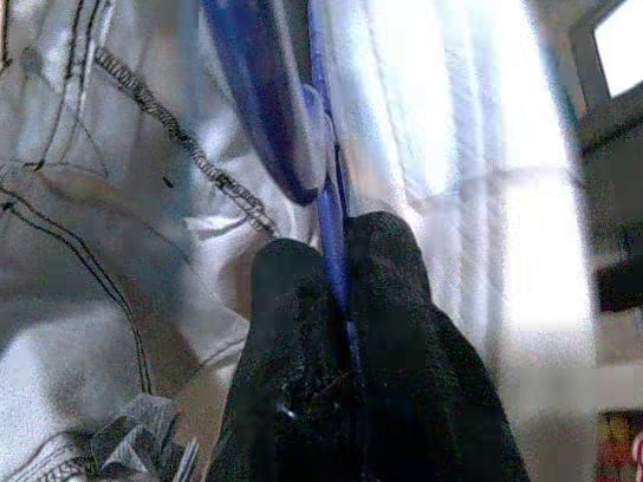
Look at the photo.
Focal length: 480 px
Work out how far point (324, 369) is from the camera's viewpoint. 0.064 meters
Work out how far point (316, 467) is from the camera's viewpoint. 0.064 meters
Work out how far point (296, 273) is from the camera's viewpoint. 0.078 meters
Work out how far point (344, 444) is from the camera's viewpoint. 0.065 meters
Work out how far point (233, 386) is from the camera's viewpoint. 0.064 meters
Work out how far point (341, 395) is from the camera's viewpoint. 0.066 meters
